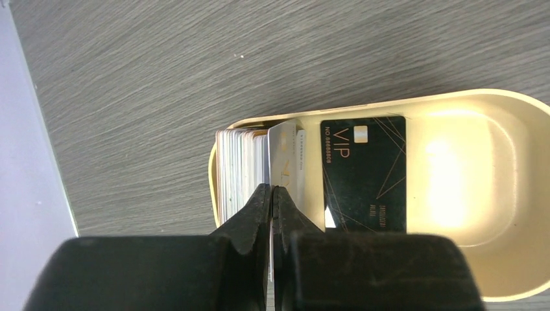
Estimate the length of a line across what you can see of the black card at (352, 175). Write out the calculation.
Real span ≈ 5.2 cm
Opposite edges: (323, 177), (406, 173)
Apparent span = √((406 − 323)² + (177 − 173)²) = 83 px
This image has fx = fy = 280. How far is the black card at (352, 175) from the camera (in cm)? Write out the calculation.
Depth = focal length × real span ÷ apparent span = 280 × 5.2 ÷ 83 = 17.5 cm
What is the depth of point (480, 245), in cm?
16.2
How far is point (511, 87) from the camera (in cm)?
15.2
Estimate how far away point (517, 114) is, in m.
0.141
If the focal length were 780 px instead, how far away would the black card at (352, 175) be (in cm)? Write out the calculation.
Depth = focal length × real span ÷ apparent span = 780 × 5.2 ÷ 83 = 48.9 cm
